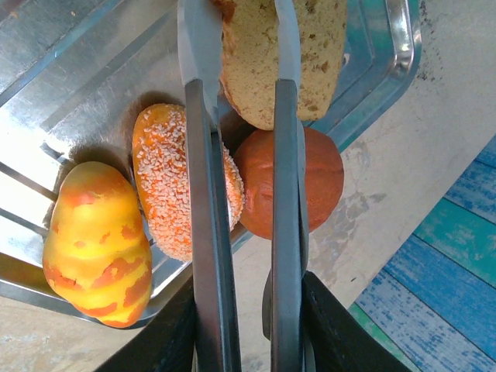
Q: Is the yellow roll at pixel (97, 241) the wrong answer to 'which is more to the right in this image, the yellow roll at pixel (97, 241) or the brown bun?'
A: Yes.
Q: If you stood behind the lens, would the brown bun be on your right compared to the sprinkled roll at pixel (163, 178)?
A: Yes.
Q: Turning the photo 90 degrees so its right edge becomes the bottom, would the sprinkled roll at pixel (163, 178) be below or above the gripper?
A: Above.
